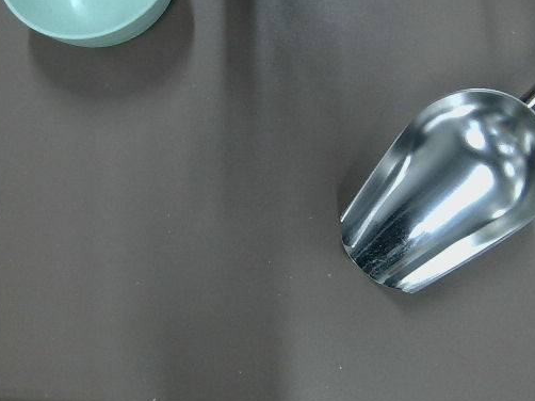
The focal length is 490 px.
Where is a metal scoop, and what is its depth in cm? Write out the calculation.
Pixel: (455, 190)
Edges: (444, 97), (525, 225)
Size in pixels = sqrt((525 - 444)**2 + (225 - 97)**2) = 151 px
Physical size ~ 9.7 cm
Depth = focal length * physical size / size in pixels = 490 * 9.7 / 151 = 31.5 cm
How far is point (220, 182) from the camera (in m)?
0.370
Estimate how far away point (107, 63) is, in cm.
39.2
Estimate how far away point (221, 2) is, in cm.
39.1
